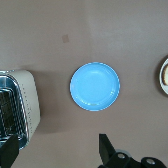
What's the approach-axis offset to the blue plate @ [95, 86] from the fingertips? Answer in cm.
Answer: 40.0 cm
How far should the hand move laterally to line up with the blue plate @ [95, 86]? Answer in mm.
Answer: Right by 120 mm
